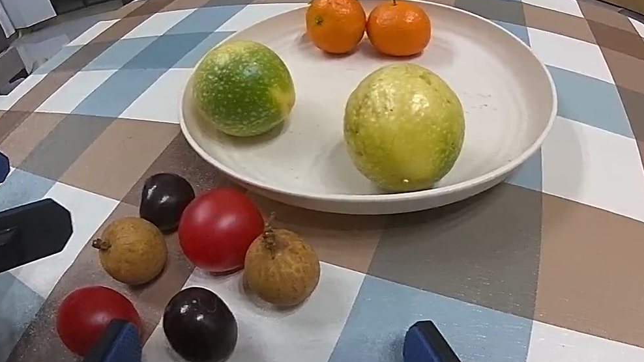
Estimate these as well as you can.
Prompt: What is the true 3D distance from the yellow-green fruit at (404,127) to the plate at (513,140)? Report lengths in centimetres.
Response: 8.6 cm

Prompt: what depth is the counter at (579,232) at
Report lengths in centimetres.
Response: 14.6 cm

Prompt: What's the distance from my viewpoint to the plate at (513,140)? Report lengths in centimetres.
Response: 18.0 cm

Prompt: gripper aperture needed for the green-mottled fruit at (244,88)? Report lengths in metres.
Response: 0.056 m

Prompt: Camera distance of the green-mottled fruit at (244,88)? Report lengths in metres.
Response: 0.192 m

